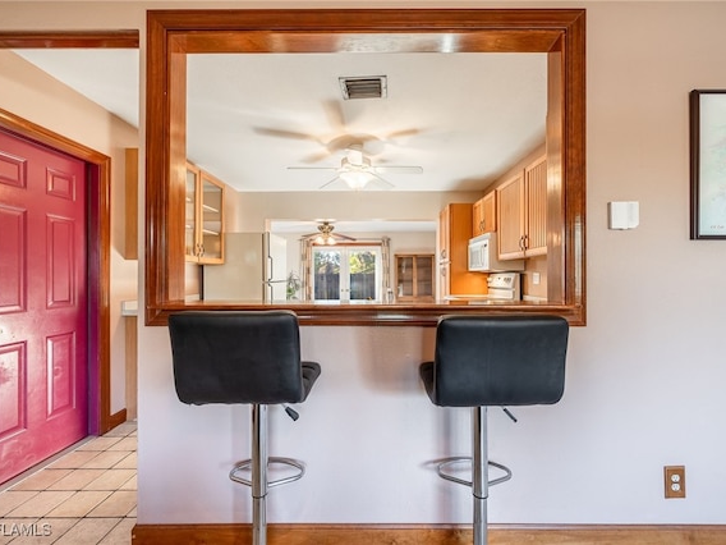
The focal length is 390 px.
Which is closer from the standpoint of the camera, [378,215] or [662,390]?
[662,390]

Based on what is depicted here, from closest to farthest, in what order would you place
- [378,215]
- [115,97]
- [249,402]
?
[249,402]
[115,97]
[378,215]

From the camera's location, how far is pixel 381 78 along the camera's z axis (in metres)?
2.14

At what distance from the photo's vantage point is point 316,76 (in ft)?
7.05

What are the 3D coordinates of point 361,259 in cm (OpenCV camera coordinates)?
(-3, -29, 862)

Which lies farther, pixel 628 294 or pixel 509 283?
pixel 509 283

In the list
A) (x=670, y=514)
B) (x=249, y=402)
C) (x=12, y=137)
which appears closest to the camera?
(x=249, y=402)

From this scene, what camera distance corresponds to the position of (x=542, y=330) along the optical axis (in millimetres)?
1202

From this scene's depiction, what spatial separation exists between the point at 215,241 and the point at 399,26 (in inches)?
120

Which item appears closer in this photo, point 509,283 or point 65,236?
point 65,236

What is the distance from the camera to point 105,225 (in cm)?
268

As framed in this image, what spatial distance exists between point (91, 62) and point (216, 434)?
200 centimetres

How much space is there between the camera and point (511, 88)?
2263 millimetres

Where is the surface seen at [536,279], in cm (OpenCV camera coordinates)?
(153, 6, 343)

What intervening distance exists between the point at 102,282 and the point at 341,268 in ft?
20.1

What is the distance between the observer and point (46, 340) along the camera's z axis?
2.34 m

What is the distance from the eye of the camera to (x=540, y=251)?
9.15 feet

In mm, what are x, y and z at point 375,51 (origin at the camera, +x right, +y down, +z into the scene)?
(54, -946, 1682)

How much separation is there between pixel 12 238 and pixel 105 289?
0.63m

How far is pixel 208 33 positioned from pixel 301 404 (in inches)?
60.6

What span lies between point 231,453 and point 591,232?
170 centimetres

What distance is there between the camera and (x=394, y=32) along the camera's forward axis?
5.09 ft

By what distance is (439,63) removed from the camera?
201 cm
